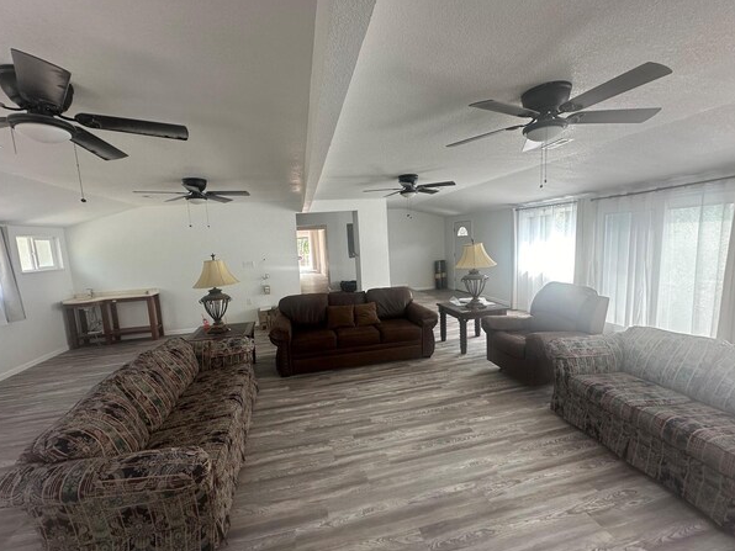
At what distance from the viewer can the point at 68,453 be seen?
1485 millimetres

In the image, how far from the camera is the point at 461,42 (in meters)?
1.50

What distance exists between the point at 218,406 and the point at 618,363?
3.11 meters

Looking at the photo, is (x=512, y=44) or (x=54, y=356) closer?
(x=512, y=44)

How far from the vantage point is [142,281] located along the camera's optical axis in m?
5.74

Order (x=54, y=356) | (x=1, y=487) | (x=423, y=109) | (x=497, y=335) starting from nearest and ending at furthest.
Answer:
(x=1, y=487) < (x=423, y=109) < (x=497, y=335) < (x=54, y=356)

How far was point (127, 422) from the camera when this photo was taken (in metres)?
1.82

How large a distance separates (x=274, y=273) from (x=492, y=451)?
4.89 meters

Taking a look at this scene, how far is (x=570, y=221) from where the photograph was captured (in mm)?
5436

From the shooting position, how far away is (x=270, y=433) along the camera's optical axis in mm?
2669

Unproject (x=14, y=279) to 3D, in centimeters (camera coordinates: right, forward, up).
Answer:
(-484, 430, -5)

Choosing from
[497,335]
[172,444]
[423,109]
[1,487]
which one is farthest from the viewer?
[497,335]

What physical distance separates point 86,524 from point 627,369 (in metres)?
3.60

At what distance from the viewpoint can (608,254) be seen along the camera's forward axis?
4.80 meters

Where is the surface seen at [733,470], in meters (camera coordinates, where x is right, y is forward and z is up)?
(1.77, 1.60, -0.94)

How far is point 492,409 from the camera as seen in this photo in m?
2.92

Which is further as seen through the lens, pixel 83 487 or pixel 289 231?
pixel 289 231

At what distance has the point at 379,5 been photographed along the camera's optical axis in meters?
1.26

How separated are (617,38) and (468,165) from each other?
2.35 metres

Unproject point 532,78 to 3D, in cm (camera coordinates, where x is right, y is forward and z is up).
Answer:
(91, 185, 110)

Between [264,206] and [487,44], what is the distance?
5105mm

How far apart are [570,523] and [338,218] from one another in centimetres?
838

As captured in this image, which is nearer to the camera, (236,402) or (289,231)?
(236,402)
